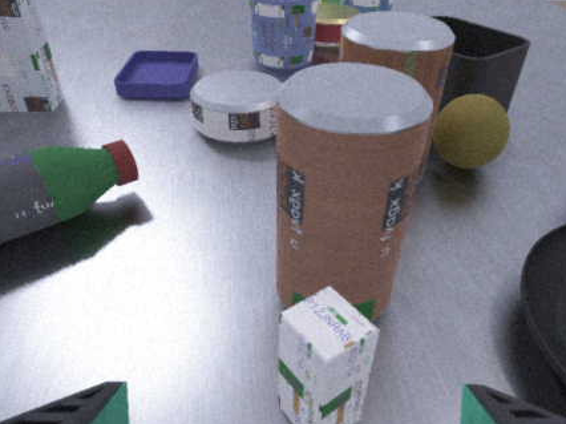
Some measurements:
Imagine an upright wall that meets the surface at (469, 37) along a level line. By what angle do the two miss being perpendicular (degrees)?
90 degrees
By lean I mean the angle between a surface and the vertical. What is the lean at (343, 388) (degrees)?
0 degrees
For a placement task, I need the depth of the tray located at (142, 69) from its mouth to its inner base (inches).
0.5 inches
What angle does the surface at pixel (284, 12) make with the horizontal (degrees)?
89 degrees
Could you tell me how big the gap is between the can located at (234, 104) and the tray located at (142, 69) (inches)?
1.7 inches
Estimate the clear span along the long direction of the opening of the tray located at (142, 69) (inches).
3.6 inches
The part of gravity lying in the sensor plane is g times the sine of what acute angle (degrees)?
53 degrees
